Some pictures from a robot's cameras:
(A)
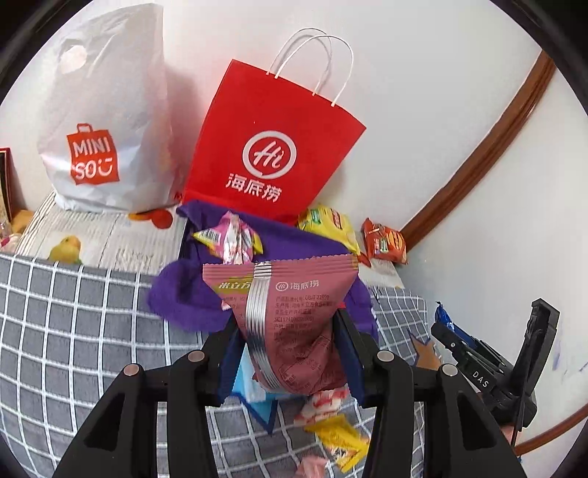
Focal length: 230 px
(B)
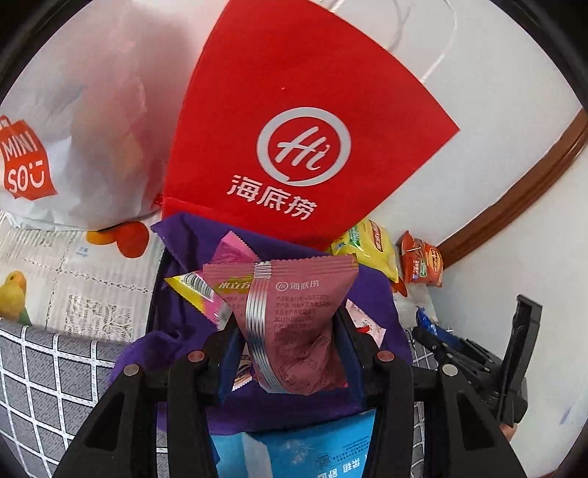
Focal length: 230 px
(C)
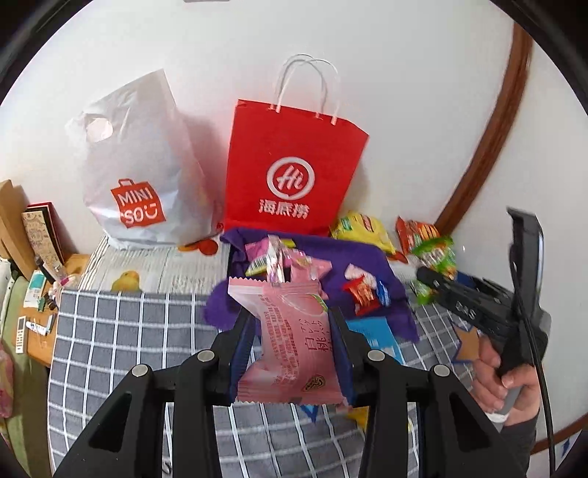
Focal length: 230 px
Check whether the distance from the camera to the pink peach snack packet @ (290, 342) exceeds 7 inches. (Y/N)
N.
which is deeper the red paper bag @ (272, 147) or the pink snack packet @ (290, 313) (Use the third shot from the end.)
The red paper bag.
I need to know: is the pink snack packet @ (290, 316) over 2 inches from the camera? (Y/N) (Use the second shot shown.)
Y.
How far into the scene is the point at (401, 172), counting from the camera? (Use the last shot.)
20.5 inches.
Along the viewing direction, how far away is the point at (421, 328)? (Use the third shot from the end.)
19.8 inches.
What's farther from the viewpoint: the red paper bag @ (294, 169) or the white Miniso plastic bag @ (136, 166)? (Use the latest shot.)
The red paper bag.
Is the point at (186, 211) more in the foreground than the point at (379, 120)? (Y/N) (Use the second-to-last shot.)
N.
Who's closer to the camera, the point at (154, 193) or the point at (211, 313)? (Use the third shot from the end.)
The point at (211, 313).
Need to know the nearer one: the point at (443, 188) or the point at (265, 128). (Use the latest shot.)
The point at (265, 128).
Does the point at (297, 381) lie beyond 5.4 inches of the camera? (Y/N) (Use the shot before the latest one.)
N.
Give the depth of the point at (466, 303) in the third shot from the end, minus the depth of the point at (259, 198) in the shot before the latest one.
11.1 inches.
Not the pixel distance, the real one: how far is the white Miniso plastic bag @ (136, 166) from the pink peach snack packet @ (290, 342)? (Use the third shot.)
12.8 inches.
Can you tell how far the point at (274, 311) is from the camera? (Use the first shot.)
3.9 inches.
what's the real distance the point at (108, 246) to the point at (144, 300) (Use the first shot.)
4.4 inches.
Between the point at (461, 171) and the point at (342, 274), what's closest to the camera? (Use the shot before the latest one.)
The point at (342, 274).
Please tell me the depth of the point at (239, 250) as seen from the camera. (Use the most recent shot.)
16.4 inches.
